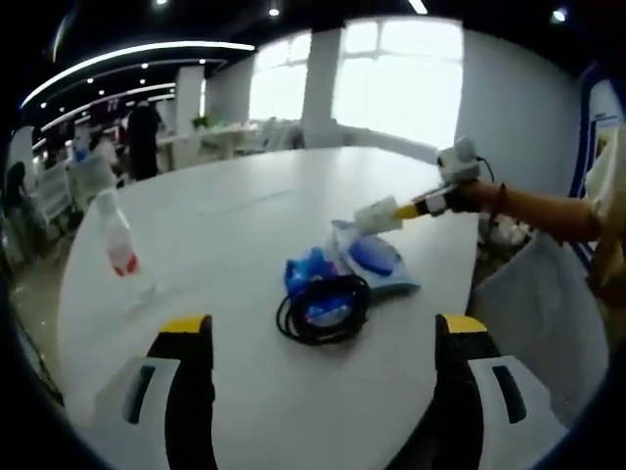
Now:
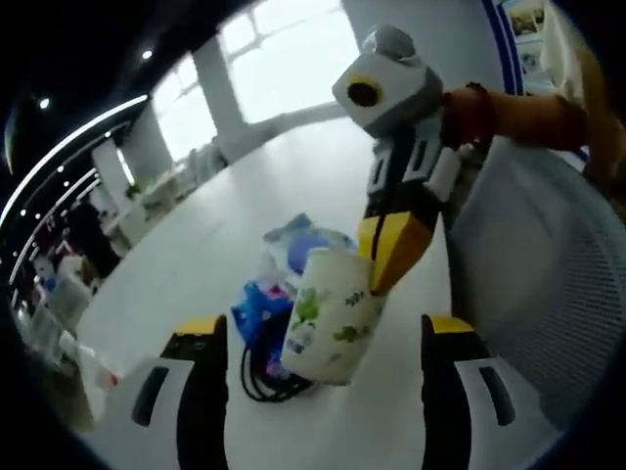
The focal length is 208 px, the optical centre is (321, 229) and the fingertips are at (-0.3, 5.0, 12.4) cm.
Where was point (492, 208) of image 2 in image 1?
[512, 279]
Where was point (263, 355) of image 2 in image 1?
[303, 307]
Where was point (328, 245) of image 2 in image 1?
[383, 253]
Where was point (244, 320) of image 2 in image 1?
[292, 275]
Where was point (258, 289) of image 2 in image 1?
[321, 255]
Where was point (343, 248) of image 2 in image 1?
[394, 261]
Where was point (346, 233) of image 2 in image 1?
[399, 252]
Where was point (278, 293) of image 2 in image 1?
[332, 266]
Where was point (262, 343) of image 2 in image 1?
[304, 298]
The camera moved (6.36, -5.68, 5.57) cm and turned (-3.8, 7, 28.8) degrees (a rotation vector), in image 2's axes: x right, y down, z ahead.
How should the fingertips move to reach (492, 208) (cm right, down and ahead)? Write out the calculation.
Same point in image 1: (512, 279)
Lens distortion: too large to triangulate
Depth ≈ 18.5 cm
Right of the camera ≈ 20.4 cm
Down from the camera ≈ -2.6 cm
Offset = (right, down, depth) − fingertips = (20.4, -2.6, 18.5) − (-0.3, 5.0, 12.4) = (20.7, -7.6, 6.1) cm
Would closing now pinch that exact spot? no
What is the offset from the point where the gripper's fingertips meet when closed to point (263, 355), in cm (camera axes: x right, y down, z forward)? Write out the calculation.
Same point in image 1: (303, 307)
Lens distortion: too large to triangulate
Depth ≈ 20.4 cm
Right of the camera ≈ -6.7 cm
Down from the camera ≈ 14.7 cm
Offset = (right, down, depth) − fingertips = (-6.7, 14.7, 20.4) − (-0.3, 5.0, 12.4) = (-6.4, 9.7, 8.0) cm
Would closing now pinch that exact spot? no
